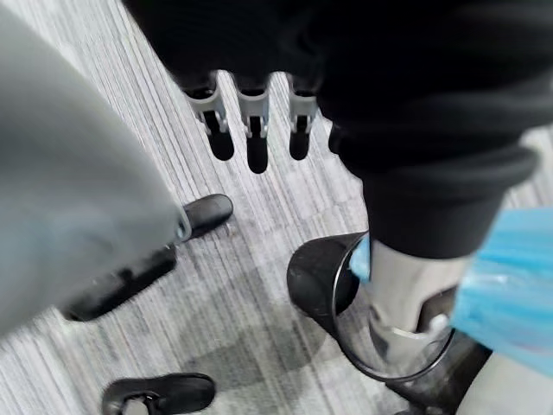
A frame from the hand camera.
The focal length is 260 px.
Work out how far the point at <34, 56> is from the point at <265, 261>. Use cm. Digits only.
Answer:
50.1
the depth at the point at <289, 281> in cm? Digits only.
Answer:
57.0
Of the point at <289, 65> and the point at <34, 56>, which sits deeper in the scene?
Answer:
point at <34, 56>
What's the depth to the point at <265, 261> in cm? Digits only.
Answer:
57.9
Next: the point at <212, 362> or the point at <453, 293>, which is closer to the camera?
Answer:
point at <453, 293>
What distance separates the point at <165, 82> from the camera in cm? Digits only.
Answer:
54.3
